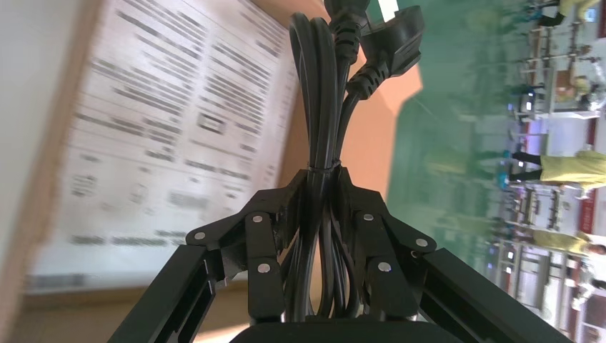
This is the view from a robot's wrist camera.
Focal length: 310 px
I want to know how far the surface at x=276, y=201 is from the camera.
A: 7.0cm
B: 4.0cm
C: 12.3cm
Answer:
C
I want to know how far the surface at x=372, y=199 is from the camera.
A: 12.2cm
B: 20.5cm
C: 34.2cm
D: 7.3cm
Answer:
A
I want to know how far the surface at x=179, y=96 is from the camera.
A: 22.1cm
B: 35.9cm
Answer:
A
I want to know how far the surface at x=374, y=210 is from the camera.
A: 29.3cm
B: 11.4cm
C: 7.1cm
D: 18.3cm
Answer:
B
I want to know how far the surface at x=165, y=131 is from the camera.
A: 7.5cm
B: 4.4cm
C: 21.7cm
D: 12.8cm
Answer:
C
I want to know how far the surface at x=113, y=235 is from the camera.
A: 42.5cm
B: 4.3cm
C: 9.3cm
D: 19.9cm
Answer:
D
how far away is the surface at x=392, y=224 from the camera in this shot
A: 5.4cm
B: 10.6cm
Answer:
B
